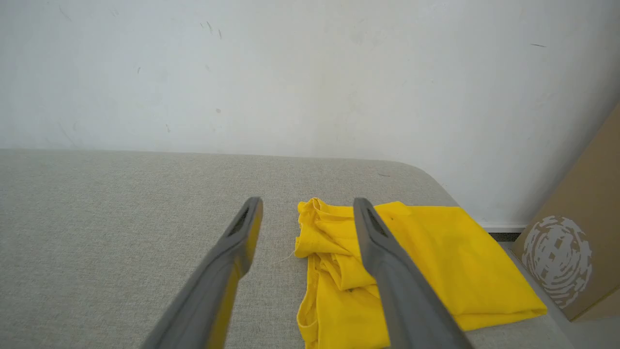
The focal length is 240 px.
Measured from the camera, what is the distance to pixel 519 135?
0.583 m

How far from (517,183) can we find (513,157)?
99mm

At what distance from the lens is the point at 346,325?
187mm

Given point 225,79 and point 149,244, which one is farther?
point 225,79

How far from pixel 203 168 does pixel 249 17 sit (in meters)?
0.301

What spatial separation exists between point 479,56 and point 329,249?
535mm

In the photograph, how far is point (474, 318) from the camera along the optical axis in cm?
21.3

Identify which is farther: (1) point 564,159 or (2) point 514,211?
(2) point 514,211

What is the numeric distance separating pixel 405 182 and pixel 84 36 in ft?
2.239

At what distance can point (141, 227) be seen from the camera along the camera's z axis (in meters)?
0.266

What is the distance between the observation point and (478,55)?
48.6cm

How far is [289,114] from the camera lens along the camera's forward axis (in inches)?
21.69

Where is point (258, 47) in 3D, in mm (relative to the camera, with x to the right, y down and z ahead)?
(-100, -252, 474)

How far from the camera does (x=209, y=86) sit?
51.3 centimetres

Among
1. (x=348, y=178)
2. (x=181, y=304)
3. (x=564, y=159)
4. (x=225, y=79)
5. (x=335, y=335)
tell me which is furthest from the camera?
(x=564, y=159)

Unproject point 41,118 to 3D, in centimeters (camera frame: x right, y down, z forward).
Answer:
(-64.9, -13.5, 54.8)

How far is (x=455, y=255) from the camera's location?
252 mm

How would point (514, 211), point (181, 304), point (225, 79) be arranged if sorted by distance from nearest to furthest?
1. point (181, 304)
2. point (225, 79)
3. point (514, 211)

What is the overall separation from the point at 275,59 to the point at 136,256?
419 mm

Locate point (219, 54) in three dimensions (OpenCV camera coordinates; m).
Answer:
(-0.180, -0.241, 0.480)

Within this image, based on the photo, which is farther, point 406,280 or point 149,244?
point 149,244

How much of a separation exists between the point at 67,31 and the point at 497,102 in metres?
0.931

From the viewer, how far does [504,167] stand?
2.084ft
